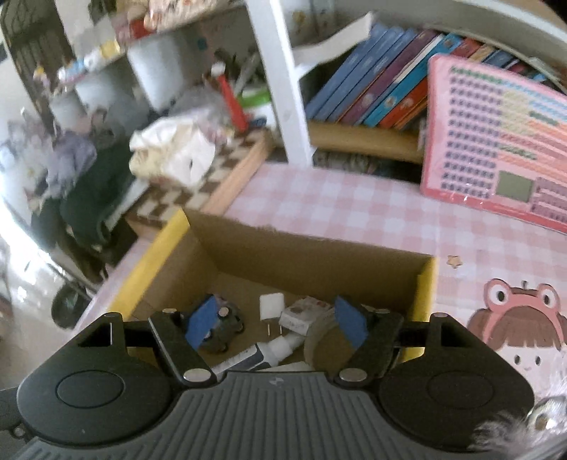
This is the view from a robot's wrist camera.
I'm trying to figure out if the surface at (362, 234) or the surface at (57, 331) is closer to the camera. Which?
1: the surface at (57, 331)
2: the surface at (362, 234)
2
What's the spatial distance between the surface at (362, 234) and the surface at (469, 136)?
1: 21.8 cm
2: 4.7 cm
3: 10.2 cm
1
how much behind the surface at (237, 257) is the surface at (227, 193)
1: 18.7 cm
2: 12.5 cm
2
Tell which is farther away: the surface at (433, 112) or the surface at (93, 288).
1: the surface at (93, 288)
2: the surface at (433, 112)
1
